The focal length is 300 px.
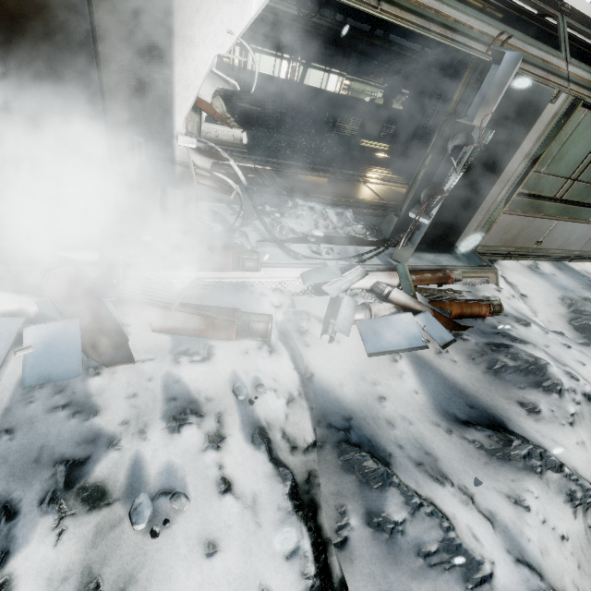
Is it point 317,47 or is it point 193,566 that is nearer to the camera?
point 193,566

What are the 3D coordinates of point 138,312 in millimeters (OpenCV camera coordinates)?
(-1522, 165, 2857)

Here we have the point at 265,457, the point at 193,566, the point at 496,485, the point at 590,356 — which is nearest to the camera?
the point at 193,566

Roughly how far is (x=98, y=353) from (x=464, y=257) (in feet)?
19.7

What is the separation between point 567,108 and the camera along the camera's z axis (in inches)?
181

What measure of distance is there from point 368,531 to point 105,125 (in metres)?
4.18

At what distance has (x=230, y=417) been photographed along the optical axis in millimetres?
2363

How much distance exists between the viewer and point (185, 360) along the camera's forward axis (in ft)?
8.71

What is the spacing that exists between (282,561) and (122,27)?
12.8 feet

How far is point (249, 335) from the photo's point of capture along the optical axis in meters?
3.06

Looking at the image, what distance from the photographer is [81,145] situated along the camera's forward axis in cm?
310

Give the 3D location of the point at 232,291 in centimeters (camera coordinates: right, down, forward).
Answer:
(-79, -5, 367)

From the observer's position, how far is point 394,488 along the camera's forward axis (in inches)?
92.7

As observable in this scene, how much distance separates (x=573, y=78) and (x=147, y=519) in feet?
25.0

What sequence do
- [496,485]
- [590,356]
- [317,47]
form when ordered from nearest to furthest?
[496,485], [590,356], [317,47]

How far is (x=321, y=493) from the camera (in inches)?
98.0

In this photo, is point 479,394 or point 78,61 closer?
point 78,61

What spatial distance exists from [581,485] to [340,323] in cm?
260

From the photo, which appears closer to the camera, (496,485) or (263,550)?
(263,550)

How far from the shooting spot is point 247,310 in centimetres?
350

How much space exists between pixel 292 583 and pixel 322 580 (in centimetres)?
27

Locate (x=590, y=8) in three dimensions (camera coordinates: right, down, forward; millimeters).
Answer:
(6607, -6421, 6617)

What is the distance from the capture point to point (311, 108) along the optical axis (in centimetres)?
1110
